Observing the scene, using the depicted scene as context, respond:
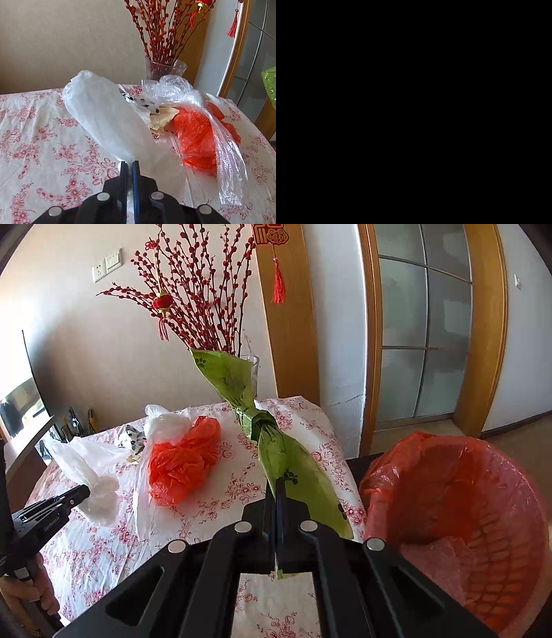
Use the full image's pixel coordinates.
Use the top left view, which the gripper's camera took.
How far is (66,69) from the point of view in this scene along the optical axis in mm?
689

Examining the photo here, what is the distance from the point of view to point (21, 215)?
0.318ft

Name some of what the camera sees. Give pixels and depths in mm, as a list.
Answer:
- white bag (110, 119): 127 mm
- table (3, 152): 152 mm

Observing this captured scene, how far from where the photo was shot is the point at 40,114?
22.3 cm

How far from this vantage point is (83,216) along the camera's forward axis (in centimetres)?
5.5

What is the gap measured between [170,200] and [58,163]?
0.147 metres

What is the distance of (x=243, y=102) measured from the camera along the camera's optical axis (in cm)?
129.9

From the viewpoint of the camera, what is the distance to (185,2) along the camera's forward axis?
54.4 centimetres

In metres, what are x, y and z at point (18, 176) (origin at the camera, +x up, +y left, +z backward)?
(-0.073, 0.141, -0.132)

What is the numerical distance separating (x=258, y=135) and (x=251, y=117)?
1546 millimetres

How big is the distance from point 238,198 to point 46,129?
26.3 cm

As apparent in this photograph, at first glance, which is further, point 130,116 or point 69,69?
point 69,69

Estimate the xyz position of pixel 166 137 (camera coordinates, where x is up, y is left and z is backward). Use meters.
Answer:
(-0.037, -0.044, -0.230)

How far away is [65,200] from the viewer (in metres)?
0.127

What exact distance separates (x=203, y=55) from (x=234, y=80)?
672mm

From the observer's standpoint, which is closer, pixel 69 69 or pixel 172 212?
pixel 172 212

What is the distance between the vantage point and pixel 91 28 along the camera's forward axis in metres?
0.599

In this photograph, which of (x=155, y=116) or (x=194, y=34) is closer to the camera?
(x=155, y=116)
